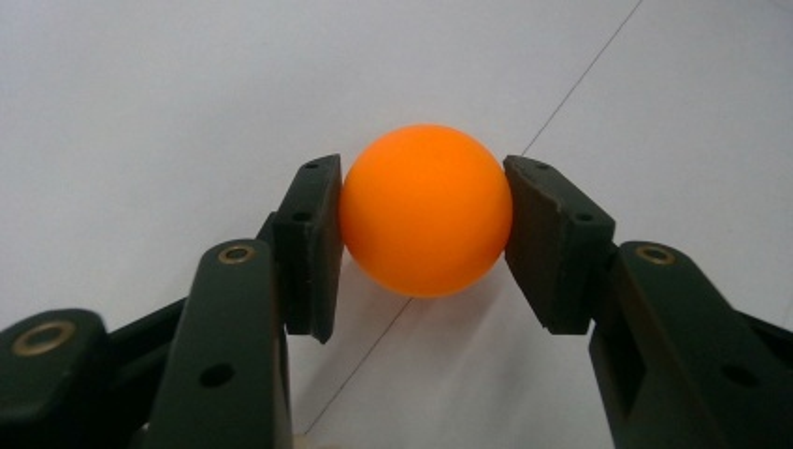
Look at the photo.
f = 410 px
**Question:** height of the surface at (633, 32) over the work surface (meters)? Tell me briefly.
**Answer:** The surface at (633, 32) is 0.000 m above the work surface.

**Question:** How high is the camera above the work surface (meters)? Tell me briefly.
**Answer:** The lens's height over the work surface is 0.116 m.

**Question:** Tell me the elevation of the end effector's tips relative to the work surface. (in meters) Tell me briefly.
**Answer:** To bring its tips level with the work surface, the hand must descend 0.019 m.

